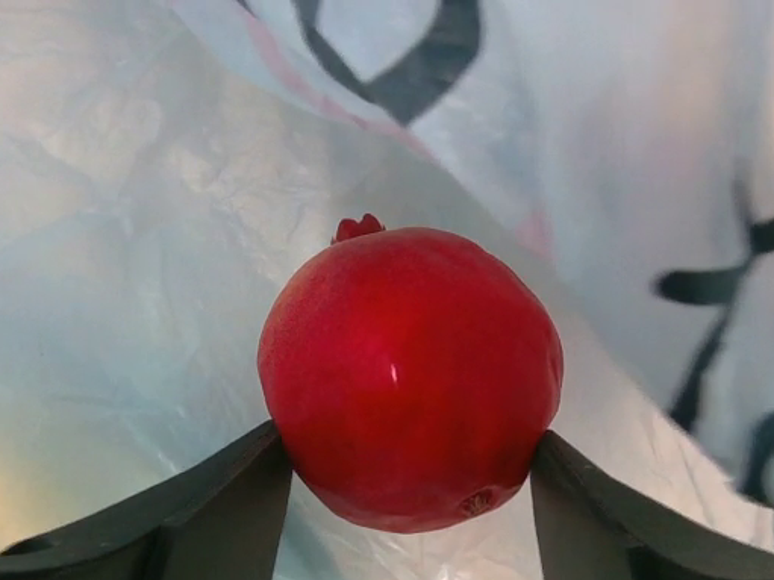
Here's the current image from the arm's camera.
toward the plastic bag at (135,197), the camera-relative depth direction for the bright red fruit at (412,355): farther
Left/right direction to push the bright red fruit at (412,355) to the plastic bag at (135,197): left.
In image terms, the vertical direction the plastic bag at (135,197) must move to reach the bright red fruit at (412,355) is down.
